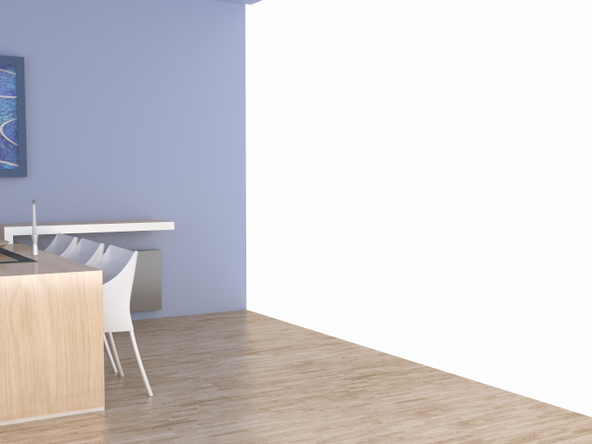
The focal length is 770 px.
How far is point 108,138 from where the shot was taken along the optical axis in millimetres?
6212

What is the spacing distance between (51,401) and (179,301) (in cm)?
288

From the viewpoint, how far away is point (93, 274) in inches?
151

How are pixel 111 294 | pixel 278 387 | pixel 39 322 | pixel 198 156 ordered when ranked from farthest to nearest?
pixel 198 156 → pixel 278 387 → pixel 111 294 → pixel 39 322

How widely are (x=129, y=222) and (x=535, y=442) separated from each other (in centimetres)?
355

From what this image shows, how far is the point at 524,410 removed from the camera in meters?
3.97

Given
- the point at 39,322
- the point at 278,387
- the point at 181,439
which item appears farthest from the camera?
the point at 278,387

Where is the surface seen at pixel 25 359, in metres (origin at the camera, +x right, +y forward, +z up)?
(-1.31, 3.67, -0.66)

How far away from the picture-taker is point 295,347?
5398 millimetres

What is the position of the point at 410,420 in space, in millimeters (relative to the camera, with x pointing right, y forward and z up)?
(557, 3778, -966)

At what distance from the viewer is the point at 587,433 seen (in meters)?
3.62

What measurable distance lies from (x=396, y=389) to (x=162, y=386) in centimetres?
132

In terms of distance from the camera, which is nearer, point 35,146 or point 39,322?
point 39,322

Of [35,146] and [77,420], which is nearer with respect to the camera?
[77,420]

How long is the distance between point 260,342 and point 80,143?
215cm

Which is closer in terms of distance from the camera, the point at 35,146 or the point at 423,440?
the point at 423,440

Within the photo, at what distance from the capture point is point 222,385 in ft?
14.4

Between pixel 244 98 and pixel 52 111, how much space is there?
1.70m

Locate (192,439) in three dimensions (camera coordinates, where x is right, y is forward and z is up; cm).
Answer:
(-47, 347, -98)

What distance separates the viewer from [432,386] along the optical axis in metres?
4.40

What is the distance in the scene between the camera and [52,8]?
5932mm

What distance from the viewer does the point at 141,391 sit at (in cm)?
425

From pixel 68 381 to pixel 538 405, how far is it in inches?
94.8
